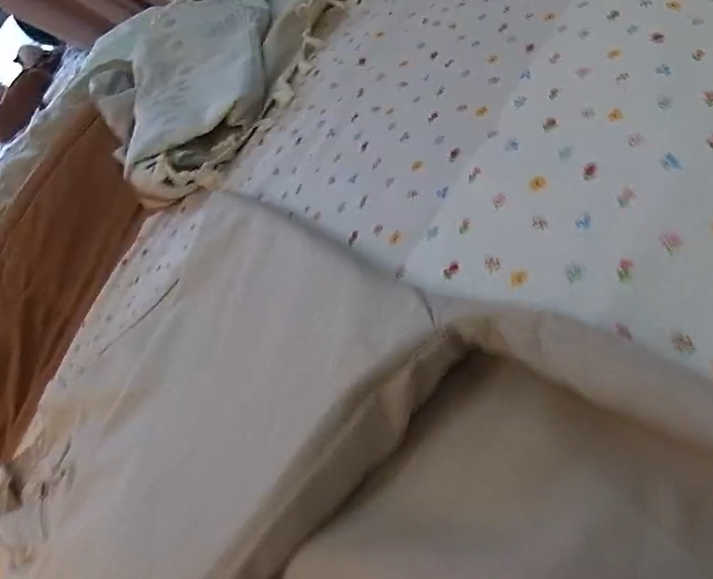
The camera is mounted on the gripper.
In this picture, how far from the camera is point <148, 158>? No need to be exact. Reply in plain English. About 546mm from the camera.
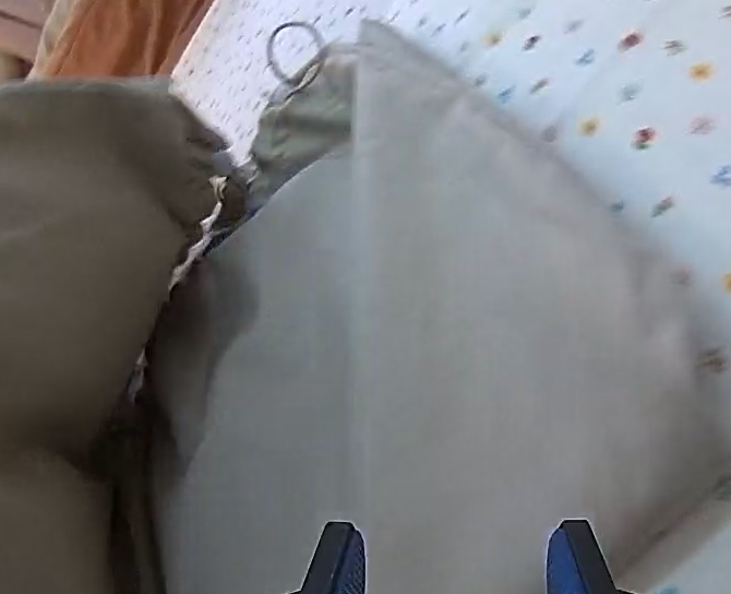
In this picture, how far from the camera is point <700, 197>? No need to be exact. Reply in plain English. About 178mm from the camera.
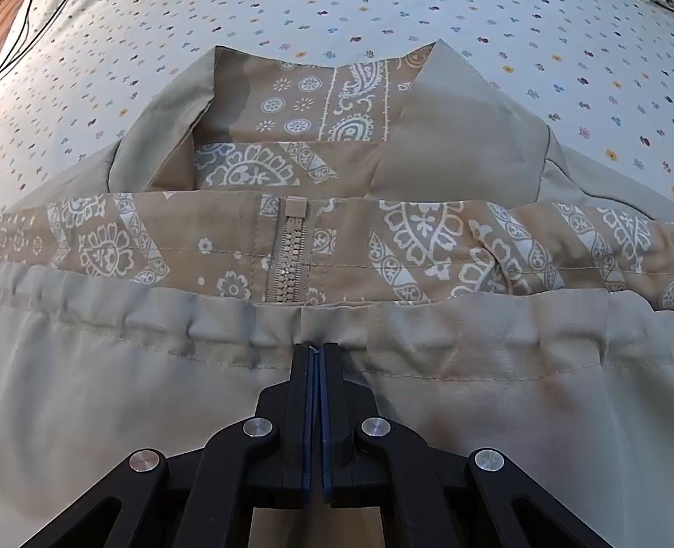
In this picture, how far from the camera is point <79, 349>? No need to be exact. Reply in plain English. About 124mm from the camera.
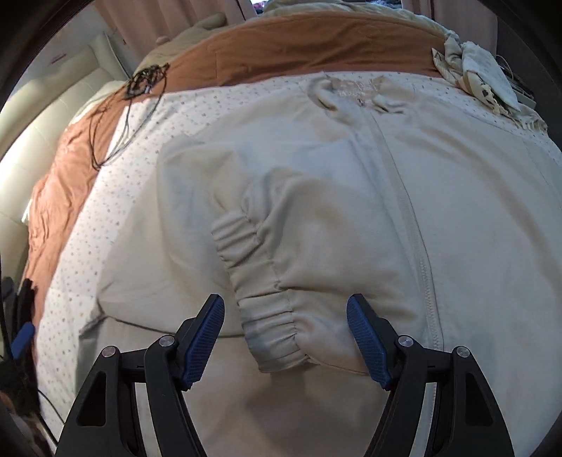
In this picture, how far from the camera is point <178, 131>? No need to be exact. Reply in plain English. About 348mm from the camera.
